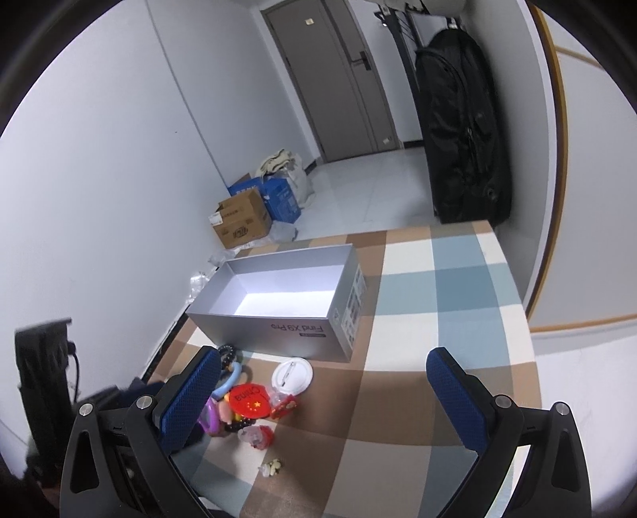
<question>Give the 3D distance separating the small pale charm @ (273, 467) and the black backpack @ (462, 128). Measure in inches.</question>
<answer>20.2</answer>
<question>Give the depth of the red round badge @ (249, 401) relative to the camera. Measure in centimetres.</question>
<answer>19.1</answer>
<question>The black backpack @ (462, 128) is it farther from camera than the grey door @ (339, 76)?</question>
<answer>nope</answer>
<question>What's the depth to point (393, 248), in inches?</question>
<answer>12.5</answer>
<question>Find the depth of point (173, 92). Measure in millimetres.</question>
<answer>870</answer>
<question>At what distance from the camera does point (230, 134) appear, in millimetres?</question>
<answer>1339</answer>
